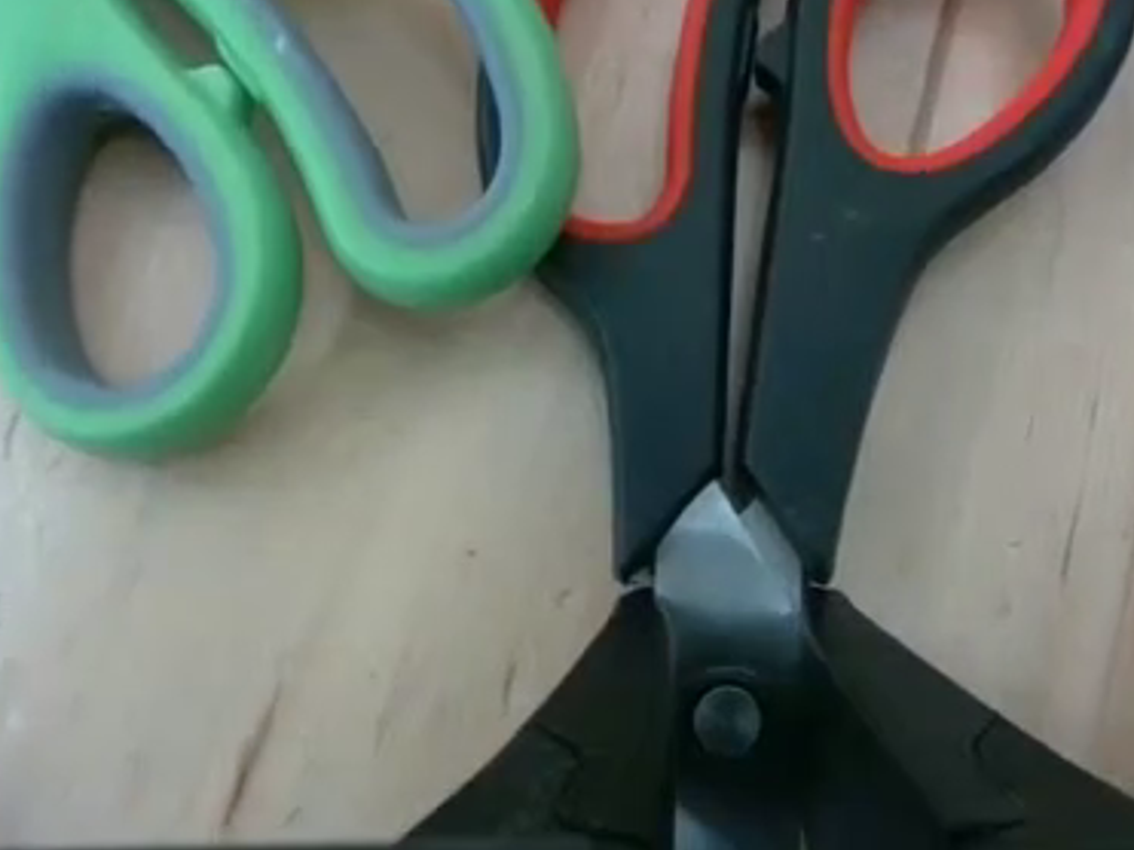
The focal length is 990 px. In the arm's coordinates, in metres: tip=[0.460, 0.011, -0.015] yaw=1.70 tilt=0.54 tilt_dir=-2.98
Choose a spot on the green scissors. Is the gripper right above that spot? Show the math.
Green scissors: pixel (93, 71)
Spot straight below the gripper: (732, 634)
Gap right in the picture: about -0.074 m
Gap up in the picture: about 0.066 m
Picture right, in the arm's axes = (cos(yaw), sin(yaw)) = (cos(1.70), sin(1.70)) = (-0.129, 0.992)
Picture up, in the arm's axes = (-sin(yaw), cos(yaw)) = (-0.992, -0.129)
Move = gap right * picture right + gap up * picture up = -0.074 * (-0.129, 0.992) + 0.066 * (-0.992, -0.129) = (-0.056, -0.082) m
New position = tip + move = (0.460, 0.011) + (-0.056, -0.082) = (0.404, -0.071) m
Length of the move = sqrt((-0.056)^2 + (-0.082)^2) = 0.099 m
Lined up (within 0.02 m)? 0.099 >= 0.02, so no
